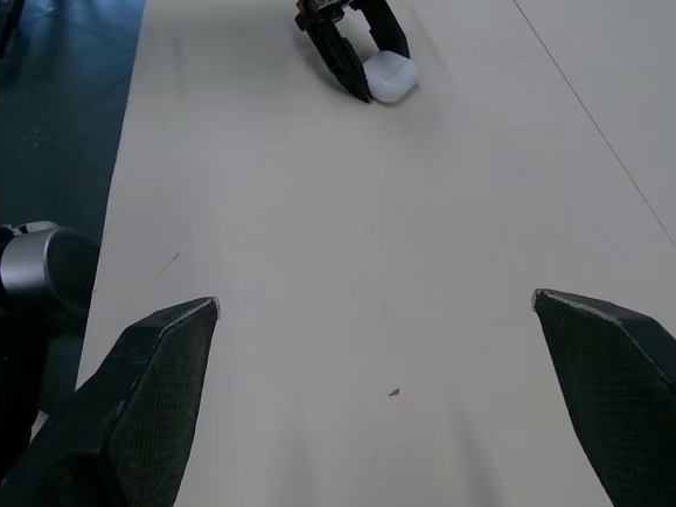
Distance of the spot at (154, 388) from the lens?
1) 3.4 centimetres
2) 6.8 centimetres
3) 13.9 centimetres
2
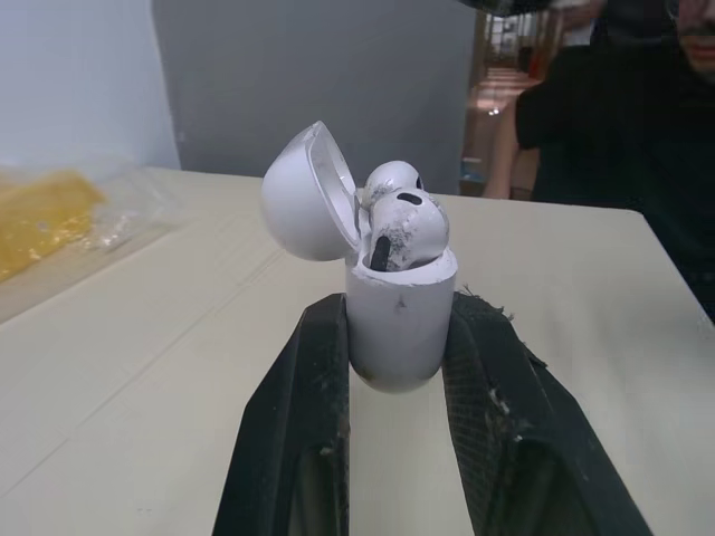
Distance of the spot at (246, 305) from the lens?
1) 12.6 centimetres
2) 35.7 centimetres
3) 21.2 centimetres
2
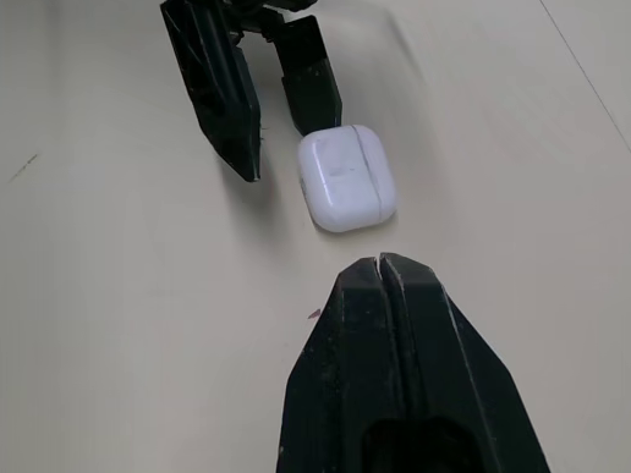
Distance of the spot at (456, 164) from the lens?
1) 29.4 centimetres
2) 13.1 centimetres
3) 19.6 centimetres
1
